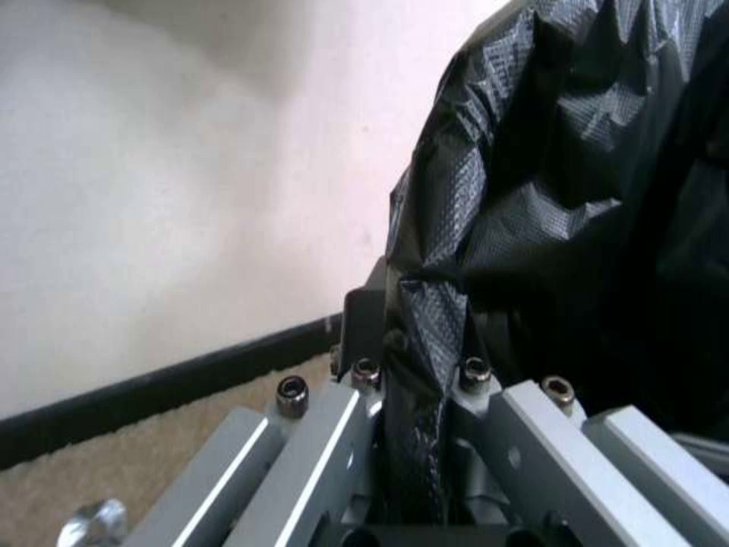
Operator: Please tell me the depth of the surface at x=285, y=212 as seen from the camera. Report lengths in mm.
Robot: approximately 414 mm
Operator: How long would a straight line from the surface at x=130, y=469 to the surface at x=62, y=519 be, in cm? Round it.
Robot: approximately 6 cm
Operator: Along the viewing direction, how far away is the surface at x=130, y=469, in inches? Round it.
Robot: approximately 16 in
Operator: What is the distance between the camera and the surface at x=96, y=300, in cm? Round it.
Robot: approximately 35 cm
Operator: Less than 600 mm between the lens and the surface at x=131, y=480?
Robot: yes
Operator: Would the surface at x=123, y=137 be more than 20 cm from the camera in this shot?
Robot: yes
